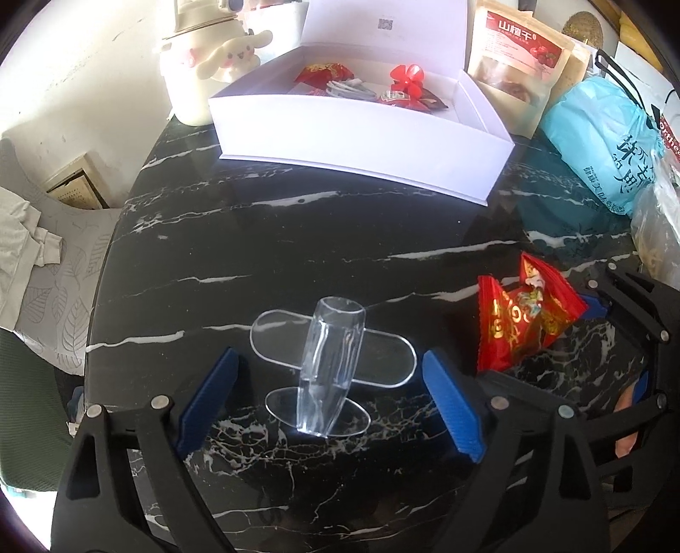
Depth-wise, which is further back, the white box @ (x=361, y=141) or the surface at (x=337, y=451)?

The white box @ (x=361, y=141)

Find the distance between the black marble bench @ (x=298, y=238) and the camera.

15.5 centimetres

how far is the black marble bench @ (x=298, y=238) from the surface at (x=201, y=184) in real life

10.3 centimetres

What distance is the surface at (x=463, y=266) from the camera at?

14.6 centimetres

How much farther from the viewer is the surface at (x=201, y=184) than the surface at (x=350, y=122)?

3.3 centimetres

